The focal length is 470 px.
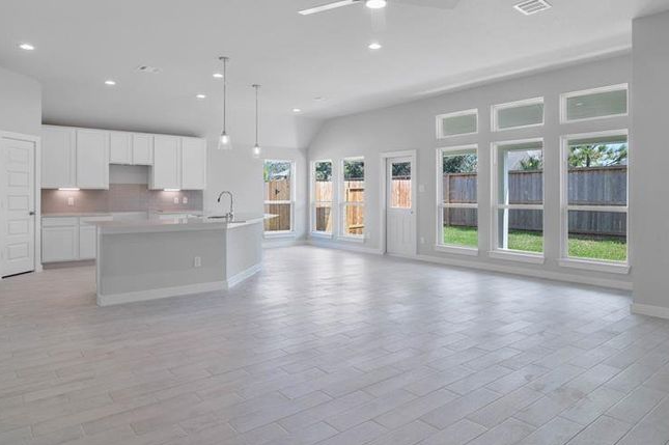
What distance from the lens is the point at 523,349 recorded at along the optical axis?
3.68 metres

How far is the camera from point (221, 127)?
31.9 feet

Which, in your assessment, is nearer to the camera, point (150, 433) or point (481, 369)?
point (150, 433)

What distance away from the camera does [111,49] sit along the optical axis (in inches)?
217

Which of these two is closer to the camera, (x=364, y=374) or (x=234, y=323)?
(x=364, y=374)

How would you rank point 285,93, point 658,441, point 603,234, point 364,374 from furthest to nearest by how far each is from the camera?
point 285,93 → point 603,234 → point 364,374 → point 658,441

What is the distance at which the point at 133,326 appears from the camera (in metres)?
4.40

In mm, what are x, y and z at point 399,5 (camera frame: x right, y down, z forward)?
(613, -2032, 4224)

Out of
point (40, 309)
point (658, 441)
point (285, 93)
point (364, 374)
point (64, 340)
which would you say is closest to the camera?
point (658, 441)

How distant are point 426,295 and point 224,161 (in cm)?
613

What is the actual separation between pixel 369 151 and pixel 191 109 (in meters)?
3.63

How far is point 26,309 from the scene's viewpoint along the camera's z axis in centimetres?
506

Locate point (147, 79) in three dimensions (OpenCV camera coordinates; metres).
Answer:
(-2.78, -2.14, 6.91)

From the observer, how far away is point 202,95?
8.00m

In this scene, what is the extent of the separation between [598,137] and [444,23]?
3015 millimetres

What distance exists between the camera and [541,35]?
5.00m

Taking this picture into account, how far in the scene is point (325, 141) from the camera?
10.8 metres

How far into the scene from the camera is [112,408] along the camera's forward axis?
2780mm

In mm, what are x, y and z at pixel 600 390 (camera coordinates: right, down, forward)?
(1654, 1040, 2917)

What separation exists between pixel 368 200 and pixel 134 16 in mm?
6057

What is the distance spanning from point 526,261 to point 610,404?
4.40m

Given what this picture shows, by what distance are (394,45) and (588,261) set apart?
12.8 feet
